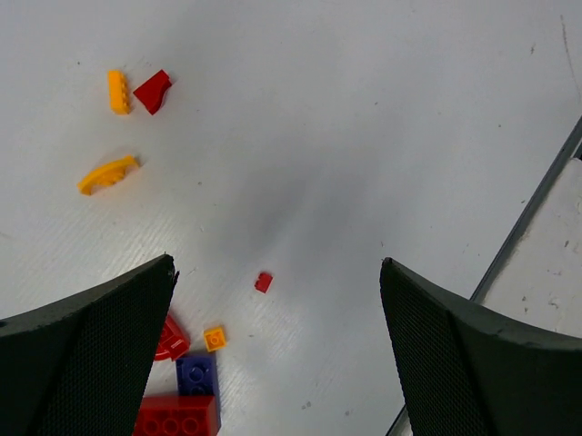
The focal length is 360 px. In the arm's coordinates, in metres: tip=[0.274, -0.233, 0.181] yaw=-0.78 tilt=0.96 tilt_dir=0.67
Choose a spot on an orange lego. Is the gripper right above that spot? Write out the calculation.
Orange lego: pixel (107, 174)
Going straight down, the gripper lands at: (251, 252)
Gap right in the image: about -0.118 m
Gap up in the image: about 0.061 m
Image right, in the arm's axes = (cos(yaw), sin(yaw)) = (cos(-0.78), sin(-0.78)) = (0.711, -0.703)
Image up, in the arm's axes = (-sin(yaw), cos(yaw)) = (0.703, 0.711)
Move = gap right * image right + gap up * image up = -0.118 * (0.711, -0.703) + 0.061 * (0.703, 0.711) = (-0.041, 0.126) m
Goal = tip + move = (0.274, -0.233) + (-0.041, 0.126) = (0.233, -0.107) m
Length of the move = sqrt((-0.041)^2 + 0.126^2) = 0.133 m
Lined up (within 0.02 m)? 0.133 >= 0.02, so no
